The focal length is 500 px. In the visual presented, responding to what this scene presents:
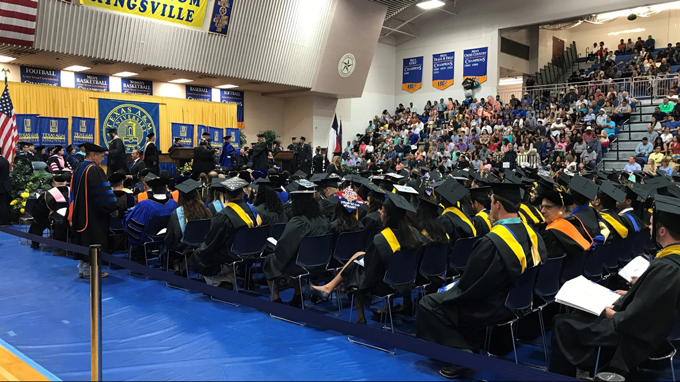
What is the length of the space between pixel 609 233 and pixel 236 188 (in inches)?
164

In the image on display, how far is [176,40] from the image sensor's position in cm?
1697

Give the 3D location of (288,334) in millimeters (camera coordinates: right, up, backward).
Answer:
(-477, -1328, -4648)

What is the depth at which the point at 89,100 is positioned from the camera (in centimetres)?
1733

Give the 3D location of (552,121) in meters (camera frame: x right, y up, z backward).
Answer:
(8.19, 2.70, -19.44)

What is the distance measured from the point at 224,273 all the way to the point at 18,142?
11387mm

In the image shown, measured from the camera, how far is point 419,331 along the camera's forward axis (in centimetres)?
390

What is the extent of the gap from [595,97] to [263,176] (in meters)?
15.1

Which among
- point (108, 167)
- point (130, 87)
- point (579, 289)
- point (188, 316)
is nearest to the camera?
point (579, 289)

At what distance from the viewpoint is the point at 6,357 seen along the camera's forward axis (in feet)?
13.3

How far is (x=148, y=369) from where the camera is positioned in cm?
370

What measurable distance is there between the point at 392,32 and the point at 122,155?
18775mm

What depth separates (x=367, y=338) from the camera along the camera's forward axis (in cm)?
291

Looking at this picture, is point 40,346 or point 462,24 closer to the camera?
point 40,346

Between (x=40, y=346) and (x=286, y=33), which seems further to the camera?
(x=286, y=33)

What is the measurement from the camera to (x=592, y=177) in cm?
984

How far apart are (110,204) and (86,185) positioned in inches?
14.8

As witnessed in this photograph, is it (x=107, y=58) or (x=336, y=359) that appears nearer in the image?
(x=336, y=359)

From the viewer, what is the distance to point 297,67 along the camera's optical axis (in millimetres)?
20938

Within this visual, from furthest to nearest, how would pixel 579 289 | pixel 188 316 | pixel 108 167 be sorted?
pixel 108 167, pixel 188 316, pixel 579 289

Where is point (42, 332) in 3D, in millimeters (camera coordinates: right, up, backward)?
(-2752, -1311, -4648)

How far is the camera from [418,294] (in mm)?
6090

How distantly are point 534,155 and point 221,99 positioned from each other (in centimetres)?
1328
